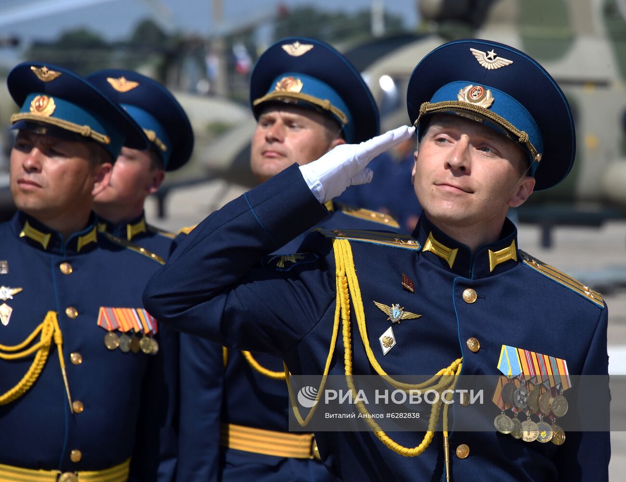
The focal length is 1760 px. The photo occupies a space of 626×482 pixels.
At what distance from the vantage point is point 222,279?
12.8 feet

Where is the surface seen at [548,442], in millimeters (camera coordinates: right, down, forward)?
(551, 471, 4109)

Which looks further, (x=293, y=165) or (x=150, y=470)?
(x=150, y=470)

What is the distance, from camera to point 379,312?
4.13 m

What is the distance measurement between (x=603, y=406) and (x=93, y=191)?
2.24 metres

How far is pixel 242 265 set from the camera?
396cm

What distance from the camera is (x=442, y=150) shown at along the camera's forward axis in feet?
13.6

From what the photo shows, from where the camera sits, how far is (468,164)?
407 cm

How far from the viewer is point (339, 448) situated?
416 cm

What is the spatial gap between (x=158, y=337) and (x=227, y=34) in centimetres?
7463

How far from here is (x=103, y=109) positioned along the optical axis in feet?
19.2

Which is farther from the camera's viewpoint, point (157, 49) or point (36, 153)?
point (157, 49)

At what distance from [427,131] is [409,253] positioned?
314mm

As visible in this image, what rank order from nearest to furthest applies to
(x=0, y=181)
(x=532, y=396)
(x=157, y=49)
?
1. (x=532, y=396)
2. (x=0, y=181)
3. (x=157, y=49)

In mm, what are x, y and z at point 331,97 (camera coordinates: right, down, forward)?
(71, -560, 6840)

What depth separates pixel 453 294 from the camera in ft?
13.9

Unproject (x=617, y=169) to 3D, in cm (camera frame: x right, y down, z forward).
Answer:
(349, -82, 2014)

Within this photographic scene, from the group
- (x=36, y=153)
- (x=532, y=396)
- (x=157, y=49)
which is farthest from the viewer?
(x=157, y=49)

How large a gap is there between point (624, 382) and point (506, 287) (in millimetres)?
6074

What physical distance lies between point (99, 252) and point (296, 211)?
2.00 m

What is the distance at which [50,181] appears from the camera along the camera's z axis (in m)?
5.49

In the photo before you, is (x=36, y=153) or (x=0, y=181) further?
(x=0, y=181)

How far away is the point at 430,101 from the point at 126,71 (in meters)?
3.66
